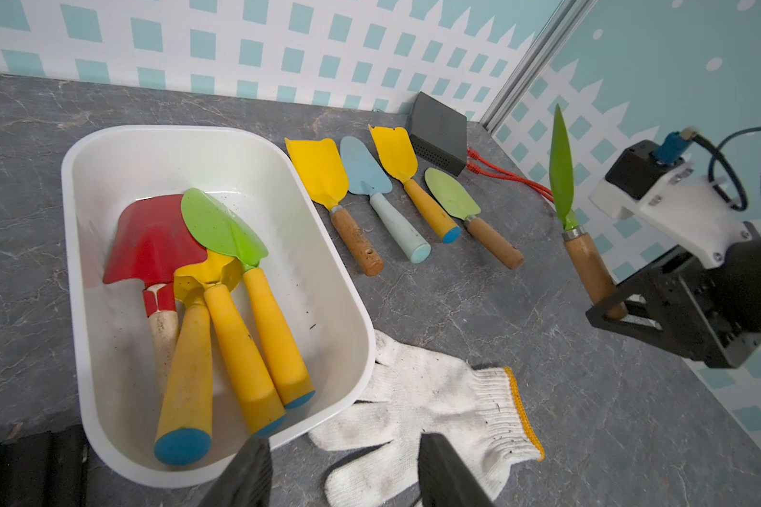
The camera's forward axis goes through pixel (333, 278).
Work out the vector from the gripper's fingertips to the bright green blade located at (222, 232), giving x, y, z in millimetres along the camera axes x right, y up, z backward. (-94, 81, -162)
